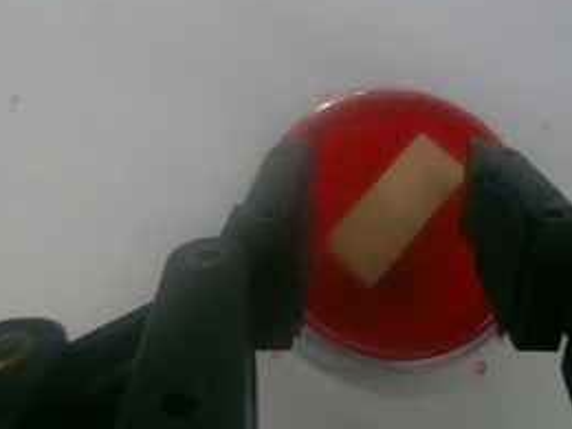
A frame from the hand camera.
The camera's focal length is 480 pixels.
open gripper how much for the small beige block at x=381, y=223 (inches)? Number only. 0.6
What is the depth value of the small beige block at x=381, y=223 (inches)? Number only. 4.2
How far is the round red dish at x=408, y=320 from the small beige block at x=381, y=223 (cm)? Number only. 3.2
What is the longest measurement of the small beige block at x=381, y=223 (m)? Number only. 0.035
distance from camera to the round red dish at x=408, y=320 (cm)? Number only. 12.3
